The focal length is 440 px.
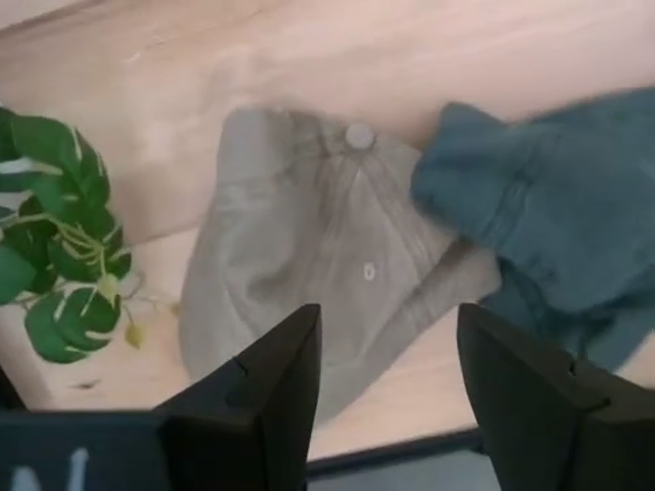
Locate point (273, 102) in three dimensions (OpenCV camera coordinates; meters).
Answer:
(-0.031, -0.083, 0.261)

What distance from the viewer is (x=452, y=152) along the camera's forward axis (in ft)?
0.719

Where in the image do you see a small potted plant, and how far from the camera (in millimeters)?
(7,205), 212 millimeters

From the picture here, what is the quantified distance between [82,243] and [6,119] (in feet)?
0.218

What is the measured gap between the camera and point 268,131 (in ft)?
0.768

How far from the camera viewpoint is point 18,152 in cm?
21.2

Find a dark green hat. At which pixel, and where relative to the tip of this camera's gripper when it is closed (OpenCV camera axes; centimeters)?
[594, 192], offset (11.5, -4.6, 10.1)

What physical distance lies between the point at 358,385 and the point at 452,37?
20.8cm

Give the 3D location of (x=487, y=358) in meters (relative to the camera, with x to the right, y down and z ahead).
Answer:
(0.031, 0.022, 0.084)

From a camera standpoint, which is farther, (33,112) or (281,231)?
(33,112)

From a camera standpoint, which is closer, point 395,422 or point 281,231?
point 281,231

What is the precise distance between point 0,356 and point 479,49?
15.36 inches

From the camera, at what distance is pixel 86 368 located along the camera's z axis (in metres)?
0.336

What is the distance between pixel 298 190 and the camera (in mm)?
235

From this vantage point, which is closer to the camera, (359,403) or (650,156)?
(650,156)

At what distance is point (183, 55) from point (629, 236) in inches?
10.12

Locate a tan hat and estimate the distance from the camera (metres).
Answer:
(322, 232), 0.247 metres

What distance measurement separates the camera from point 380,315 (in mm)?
242

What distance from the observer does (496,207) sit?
0.214m

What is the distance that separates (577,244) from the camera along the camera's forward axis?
20.9 cm
